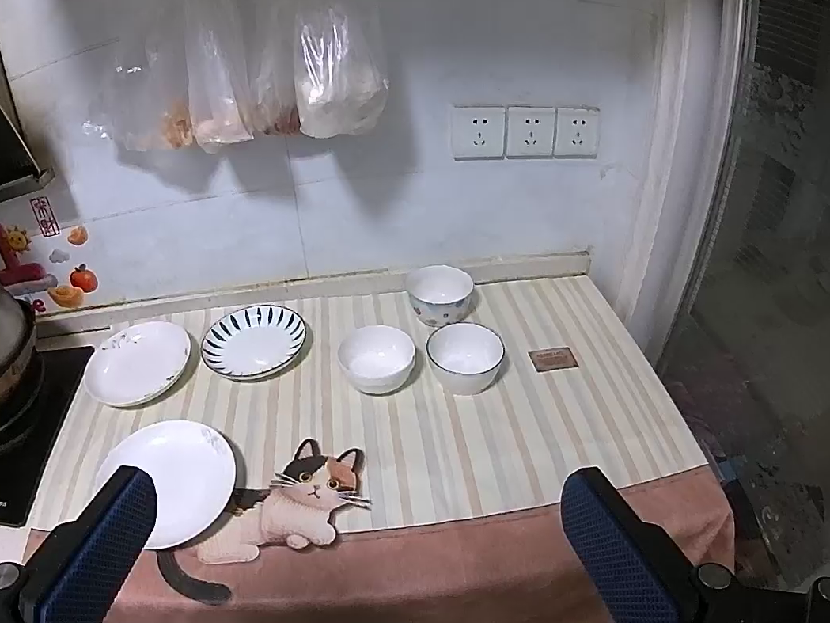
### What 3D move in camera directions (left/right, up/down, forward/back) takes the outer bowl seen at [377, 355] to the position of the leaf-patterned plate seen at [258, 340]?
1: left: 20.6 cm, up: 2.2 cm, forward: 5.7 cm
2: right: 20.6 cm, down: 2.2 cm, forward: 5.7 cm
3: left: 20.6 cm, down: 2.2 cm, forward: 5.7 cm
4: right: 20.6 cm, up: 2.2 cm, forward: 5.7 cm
1: left: 20.6 cm, up: 2.2 cm, forward: 5.7 cm

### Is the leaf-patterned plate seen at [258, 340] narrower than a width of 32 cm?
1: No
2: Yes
2: Yes

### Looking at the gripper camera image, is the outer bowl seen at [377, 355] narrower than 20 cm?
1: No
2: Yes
2: Yes

